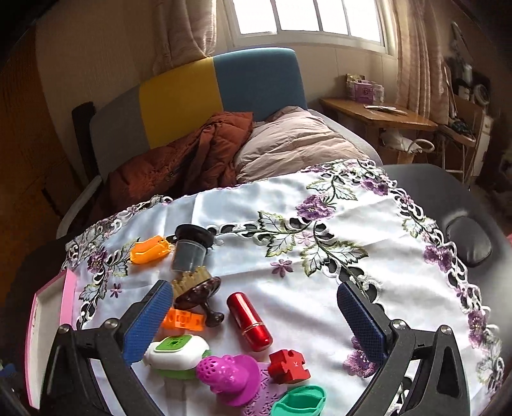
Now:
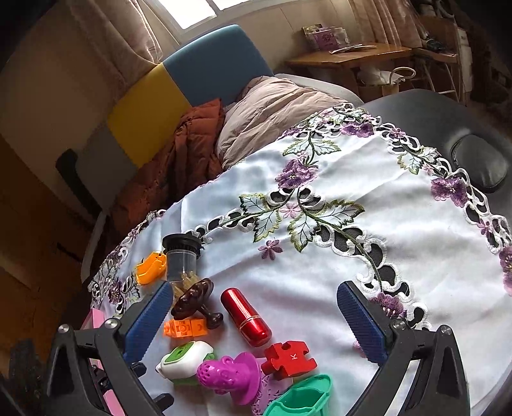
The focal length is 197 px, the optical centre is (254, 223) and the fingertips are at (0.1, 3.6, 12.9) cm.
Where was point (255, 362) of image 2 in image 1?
[257, 365]
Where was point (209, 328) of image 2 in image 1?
[207, 325]
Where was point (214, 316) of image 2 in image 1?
[216, 314]
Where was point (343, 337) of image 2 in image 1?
[335, 354]
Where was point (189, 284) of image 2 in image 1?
[202, 277]
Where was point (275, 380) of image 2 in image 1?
[276, 383]
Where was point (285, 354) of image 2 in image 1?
[290, 360]
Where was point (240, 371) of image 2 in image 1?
[241, 372]
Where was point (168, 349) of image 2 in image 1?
[159, 336]
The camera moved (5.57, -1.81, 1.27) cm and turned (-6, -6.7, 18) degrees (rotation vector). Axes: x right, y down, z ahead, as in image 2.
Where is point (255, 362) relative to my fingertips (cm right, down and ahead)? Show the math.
Match in image 1: (257, 365)
Lens distortion: too large to triangulate
Estimated depth ≈ 14.0 cm
Right of the camera ≈ 0.1 cm
Down from the camera ≈ 12.0 cm
From the fingertips = (right, down, depth) − fingertips = (0.1, 12.0, 14.0) − (0.1, 3.6, 12.9) = (0.0, 8.4, 1.1) cm
Between the fingers? no
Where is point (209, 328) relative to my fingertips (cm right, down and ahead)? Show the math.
Match in image 1: (207, 325)
Lens distortion: too large to triangulate
Estimated depth ≈ 19.4 cm
Right of the camera ≈ -5.1 cm
Down from the camera ≈ 11.7 cm
From the fingertips = (right, down, depth) − fingertips = (-5.1, 11.7, 19.4) − (0.1, 3.6, 12.9) = (-5.2, 8.1, 6.5) cm
Between the fingers? no
